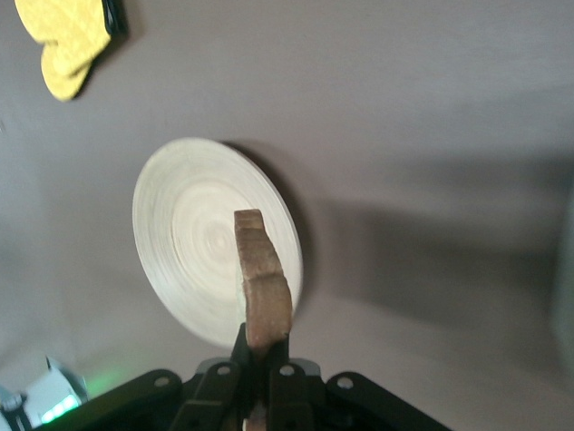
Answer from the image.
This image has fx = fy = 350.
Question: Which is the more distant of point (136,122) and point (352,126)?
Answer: point (136,122)

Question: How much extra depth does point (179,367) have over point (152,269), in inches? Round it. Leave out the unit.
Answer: 4

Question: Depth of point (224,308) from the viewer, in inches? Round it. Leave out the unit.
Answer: 21

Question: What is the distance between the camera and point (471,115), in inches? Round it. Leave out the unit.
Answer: 13

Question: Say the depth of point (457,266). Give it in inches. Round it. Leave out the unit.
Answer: 14

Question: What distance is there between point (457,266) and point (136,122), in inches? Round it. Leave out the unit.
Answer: 20

